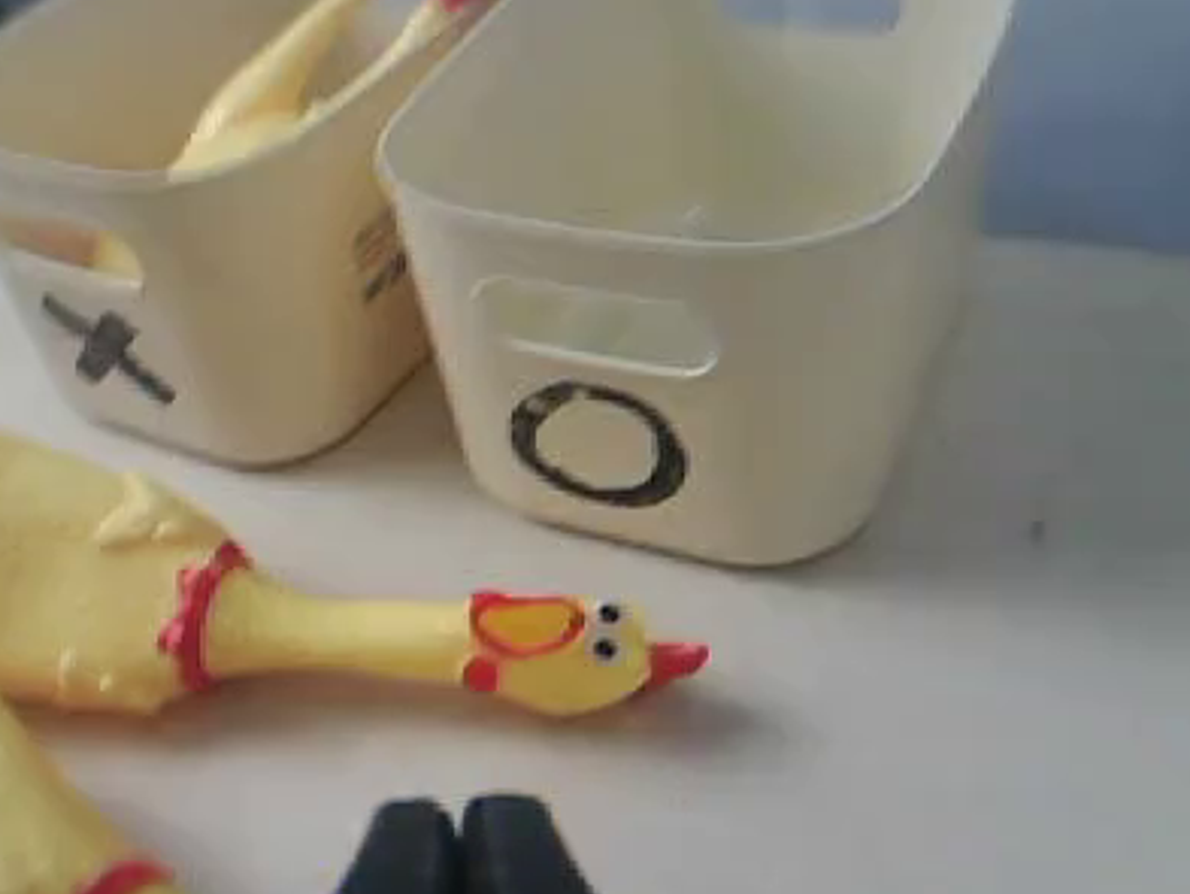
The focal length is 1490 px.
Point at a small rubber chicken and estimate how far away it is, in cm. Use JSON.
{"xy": [56, 577], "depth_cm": 48.2}
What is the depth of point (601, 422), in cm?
49.0
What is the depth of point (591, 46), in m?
0.610
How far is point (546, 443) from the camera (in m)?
0.512
